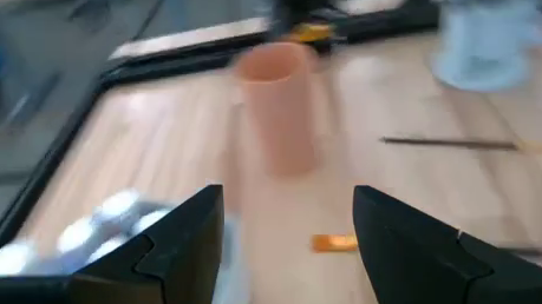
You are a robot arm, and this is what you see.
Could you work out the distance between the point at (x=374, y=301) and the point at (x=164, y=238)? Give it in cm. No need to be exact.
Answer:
28
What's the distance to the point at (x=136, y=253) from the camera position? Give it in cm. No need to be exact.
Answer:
7
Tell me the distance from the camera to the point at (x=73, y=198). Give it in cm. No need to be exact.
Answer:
47
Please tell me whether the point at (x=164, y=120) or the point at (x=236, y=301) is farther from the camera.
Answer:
point at (x=164, y=120)
